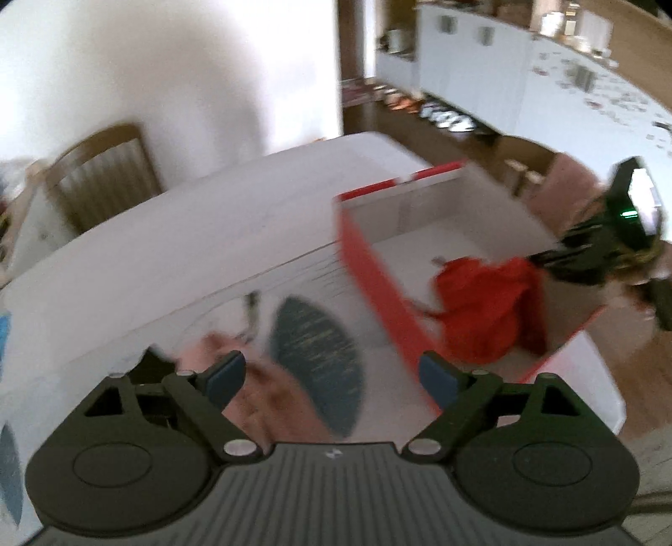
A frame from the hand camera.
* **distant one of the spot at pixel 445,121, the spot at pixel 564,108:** the spot at pixel 445,121
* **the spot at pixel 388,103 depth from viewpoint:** 2371 mm
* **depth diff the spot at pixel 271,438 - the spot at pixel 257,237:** -222 mm
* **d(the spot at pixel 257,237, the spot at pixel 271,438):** 310 mm
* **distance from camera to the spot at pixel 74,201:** 879 mm
